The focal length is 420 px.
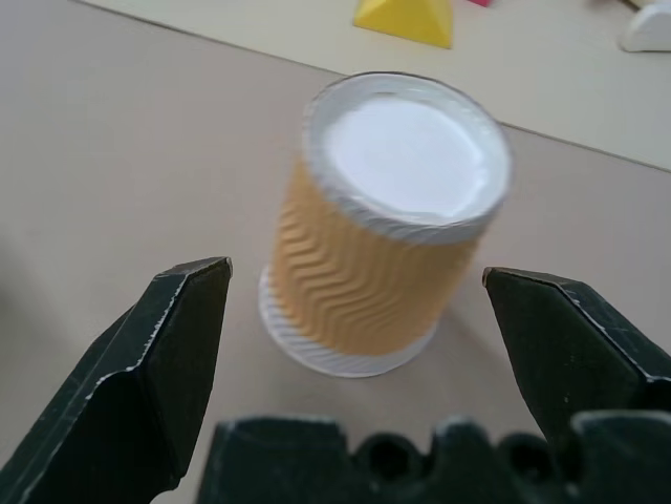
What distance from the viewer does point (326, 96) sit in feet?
0.38

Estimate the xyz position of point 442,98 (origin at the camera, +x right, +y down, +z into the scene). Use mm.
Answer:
(33, -45, 123)

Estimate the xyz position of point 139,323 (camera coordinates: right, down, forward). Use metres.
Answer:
(-0.029, 0.011, 0.064)

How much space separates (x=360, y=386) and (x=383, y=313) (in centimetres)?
3.6

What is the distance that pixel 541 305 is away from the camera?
0.08 meters

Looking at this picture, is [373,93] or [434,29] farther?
[434,29]

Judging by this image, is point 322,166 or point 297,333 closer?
point 322,166

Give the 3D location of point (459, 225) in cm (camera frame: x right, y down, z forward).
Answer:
(3.1, -0.6, 9.9)

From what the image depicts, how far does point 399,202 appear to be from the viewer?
0.10m

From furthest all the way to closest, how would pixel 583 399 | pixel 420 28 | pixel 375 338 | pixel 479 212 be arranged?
pixel 420 28
pixel 375 338
pixel 479 212
pixel 583 399

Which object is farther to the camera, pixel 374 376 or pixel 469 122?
pixel 374 376

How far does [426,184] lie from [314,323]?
58mm

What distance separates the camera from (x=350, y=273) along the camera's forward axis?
0.11 metres

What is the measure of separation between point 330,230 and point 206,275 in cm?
3.6

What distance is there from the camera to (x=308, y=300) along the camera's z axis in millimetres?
129

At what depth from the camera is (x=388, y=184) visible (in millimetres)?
104

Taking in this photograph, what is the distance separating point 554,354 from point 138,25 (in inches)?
10.85

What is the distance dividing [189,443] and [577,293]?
0.07 metres

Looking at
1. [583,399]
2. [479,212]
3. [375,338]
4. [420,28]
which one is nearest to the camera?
[583,399]

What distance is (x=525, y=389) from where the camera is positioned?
0.277 feet

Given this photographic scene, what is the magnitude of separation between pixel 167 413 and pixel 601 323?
69mm

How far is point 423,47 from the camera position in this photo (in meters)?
0.28

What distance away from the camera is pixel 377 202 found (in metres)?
0.10
